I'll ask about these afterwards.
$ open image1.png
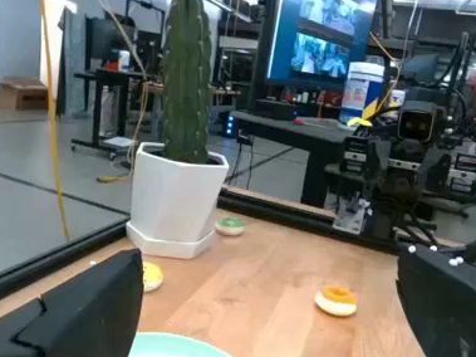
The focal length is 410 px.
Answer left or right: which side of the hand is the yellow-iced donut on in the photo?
Right.
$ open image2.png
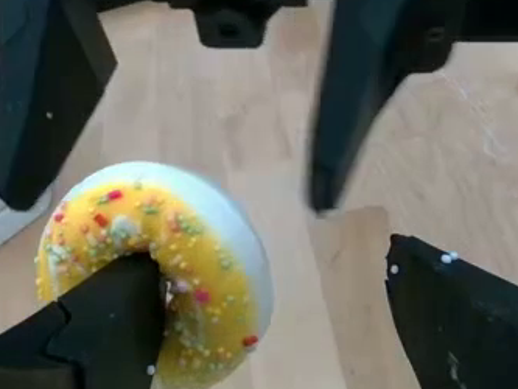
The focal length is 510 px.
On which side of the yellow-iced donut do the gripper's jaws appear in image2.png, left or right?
Right.
